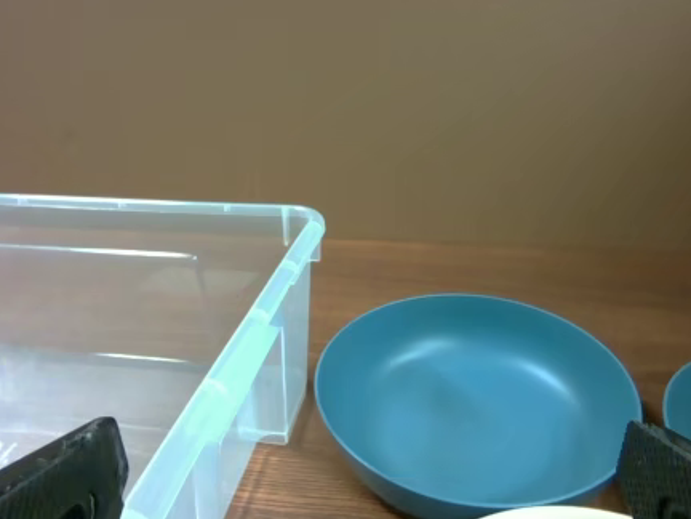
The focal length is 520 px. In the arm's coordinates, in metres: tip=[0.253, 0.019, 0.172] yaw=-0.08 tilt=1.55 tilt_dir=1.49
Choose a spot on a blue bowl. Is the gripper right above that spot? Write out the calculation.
Blue bowl: at (477, 399)
Spot straight below the gripper: below the picture
Offset right in the picture ≈ 0.067 m
Offset up in the picture ≈ 0.226 m
Picture right, in the arm's axes = (cos(yaw), sin(yaw)) = (cos(-0.08), sin(-0.08)) = (0.997, -0.080)
Picture up, in the arm's axes = (-sin(yaw), cos(yaw)) = (0.080, 0.997)
Move = offset right × picture right + offset up × picture up = 0.067 × (0.997, -0.080) + 0.226 × (0.080, 0.997) = (0.085, 0.220) m
Goal = tip + move = (0.253, 0.019) + (0.085, 0.220) = (0.338, 0.239) m
Distance to move = √(0.085² + 0.220²) = 0.236 m
Lined up (within 0.02 m)? 0.236 ≥ 0.02, so no
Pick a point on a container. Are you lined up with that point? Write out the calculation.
Container: at (79, 309)
Spot straight below the gripper: below the picture
Offset right in the picture ≈ -0.240 m
Offset up in the picture ≈ 0.275 m
Picture right, in the arm's axes = (cos(yaw), sin(yaw)) = (cos(-0.08), sin(-0.08)) = (0.997, -0.080)
Picture up, in the arm's axes = (-sin(yaw), cos(yaw)) = (0.080, 0.997)
Move = offset right × picture right + offset up × picture up = -0.240 × (0.997, -0.080) + 0.275 × (0.080, 0.997) = (-0.217, 0.293) m
Goal = tip + move = (0.253, 0.019) + (-0.217, 0.293) = (0.036, 0.312) m
Distance to move = √((-0.217)² + 0.293²) = 0.365 m
Lined up (within 0.02 m)? 0.365 ≥ 0.02, so no
